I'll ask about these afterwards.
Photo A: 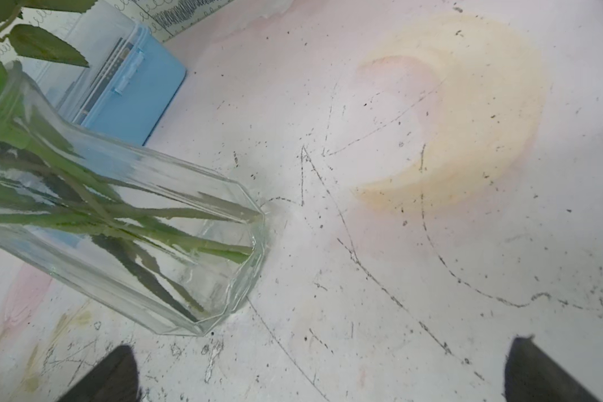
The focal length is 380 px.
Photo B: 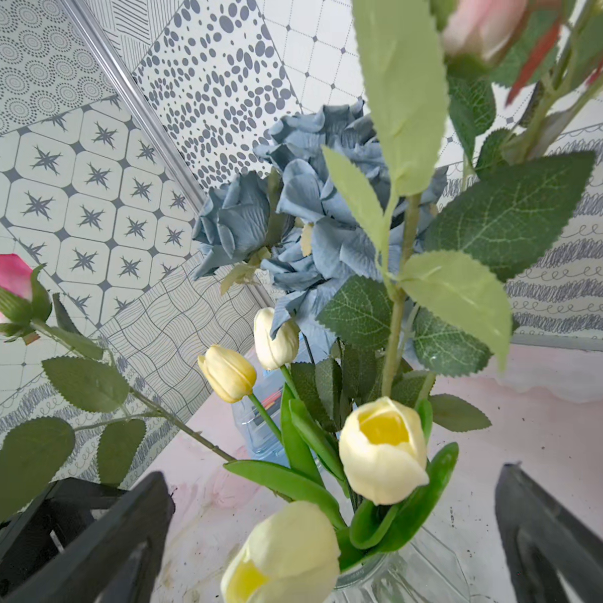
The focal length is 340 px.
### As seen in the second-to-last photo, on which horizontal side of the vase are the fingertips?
right

